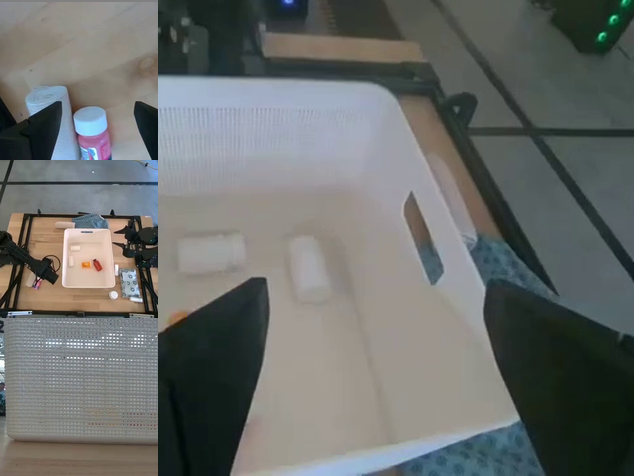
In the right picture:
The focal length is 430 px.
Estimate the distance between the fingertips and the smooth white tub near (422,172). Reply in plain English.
Something like 9.5 inches.
